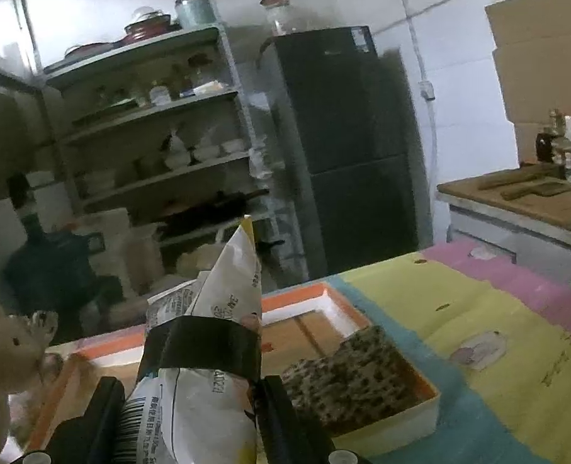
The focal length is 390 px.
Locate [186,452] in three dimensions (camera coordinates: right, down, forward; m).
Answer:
(-0.022, 0.053, 0.080)

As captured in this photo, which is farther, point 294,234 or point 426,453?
point 294,234

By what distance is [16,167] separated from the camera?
1.409m

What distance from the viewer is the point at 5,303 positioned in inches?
34.32

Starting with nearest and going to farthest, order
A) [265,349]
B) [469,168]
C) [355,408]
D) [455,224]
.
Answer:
[355,408]
[265,349]
[455,224]
[469,168]

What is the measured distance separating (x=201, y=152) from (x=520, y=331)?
1.862 metres

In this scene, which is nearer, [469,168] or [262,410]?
[262,410]

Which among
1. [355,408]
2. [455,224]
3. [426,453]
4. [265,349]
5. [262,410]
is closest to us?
[262,410]

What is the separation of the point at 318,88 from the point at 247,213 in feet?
2.597

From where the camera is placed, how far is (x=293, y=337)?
0.388 metres

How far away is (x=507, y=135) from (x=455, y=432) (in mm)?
1598

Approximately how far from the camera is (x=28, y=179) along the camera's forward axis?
4.325ft

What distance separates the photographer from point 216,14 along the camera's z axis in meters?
1.847

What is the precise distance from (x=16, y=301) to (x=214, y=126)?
1537 millimetres

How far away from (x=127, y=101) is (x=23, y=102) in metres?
0.607

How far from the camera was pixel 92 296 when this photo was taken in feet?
3.337

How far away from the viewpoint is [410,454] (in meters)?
0.212

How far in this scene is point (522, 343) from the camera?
292 mm

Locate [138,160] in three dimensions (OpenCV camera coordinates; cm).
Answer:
(-79.1, -41.2, 201.0)

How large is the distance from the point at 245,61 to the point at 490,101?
4.741ft

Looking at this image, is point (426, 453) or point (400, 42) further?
point (400, 42)

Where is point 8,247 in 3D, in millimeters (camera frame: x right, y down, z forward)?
(-849, 24, 983)

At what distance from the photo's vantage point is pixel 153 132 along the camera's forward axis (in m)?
2.096
